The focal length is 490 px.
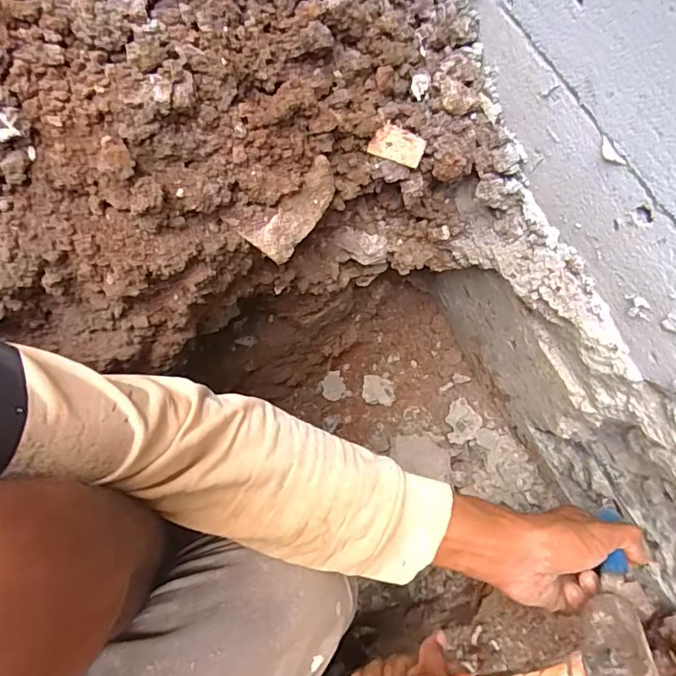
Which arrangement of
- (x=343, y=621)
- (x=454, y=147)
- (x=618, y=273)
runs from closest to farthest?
(x=618, y=273) → (x=454, y=147) → (x=343, y=621)

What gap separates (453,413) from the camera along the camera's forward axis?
23.82 inches

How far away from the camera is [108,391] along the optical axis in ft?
0.928

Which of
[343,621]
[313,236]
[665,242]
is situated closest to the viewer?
[665,242]

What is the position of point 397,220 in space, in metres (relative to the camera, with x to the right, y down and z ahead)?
(0.052, -0.102, 0.413)

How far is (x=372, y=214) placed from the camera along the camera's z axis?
405mm

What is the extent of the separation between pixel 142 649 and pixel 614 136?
1.359ft

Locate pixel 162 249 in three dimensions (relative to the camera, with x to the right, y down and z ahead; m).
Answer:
(-0.107, -0.056, 0.306)

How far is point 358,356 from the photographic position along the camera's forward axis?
0.653 m

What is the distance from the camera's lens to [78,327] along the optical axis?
1.115ft

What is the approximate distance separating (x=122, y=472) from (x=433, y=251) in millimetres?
293

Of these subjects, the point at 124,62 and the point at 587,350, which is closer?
the point at 124,62

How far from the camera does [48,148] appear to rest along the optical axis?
0.857 feet

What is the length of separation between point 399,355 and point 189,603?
0.382m

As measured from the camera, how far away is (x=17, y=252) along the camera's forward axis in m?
0.283

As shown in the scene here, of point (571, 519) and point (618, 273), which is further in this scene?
point (571, 519)

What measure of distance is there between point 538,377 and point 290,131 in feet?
0.974

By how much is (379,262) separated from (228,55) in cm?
22.5

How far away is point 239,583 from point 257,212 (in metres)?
0.250

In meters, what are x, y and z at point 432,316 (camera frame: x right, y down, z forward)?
(0.119, -0.028, 0.604)

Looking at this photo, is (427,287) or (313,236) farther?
(427,287)

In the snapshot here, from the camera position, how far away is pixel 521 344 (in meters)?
0.437

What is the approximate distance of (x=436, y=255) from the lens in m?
0.430
